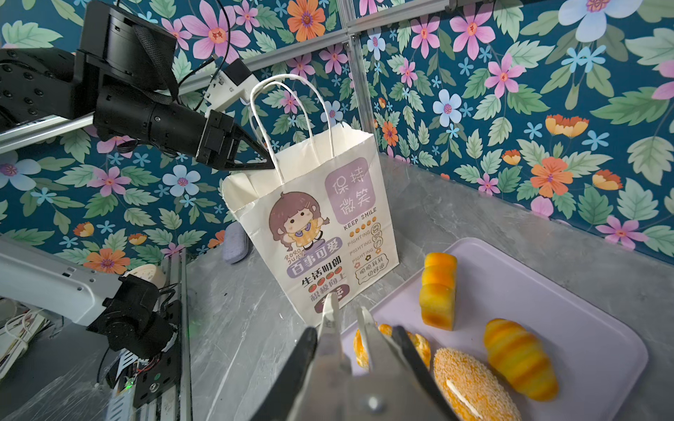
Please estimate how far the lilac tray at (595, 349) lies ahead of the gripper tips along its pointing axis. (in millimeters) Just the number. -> 139
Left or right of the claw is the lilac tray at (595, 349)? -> right
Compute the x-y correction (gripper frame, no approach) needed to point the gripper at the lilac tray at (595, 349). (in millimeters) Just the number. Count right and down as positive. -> (326, 213)
